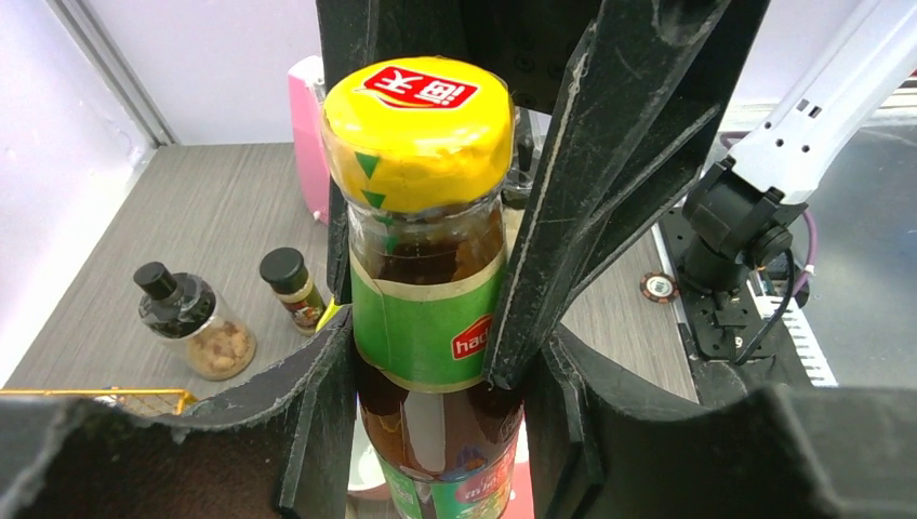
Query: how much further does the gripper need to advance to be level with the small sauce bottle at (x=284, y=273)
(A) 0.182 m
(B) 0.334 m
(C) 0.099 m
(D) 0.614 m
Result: A
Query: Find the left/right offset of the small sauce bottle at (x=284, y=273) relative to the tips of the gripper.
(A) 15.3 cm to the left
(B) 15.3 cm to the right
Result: A
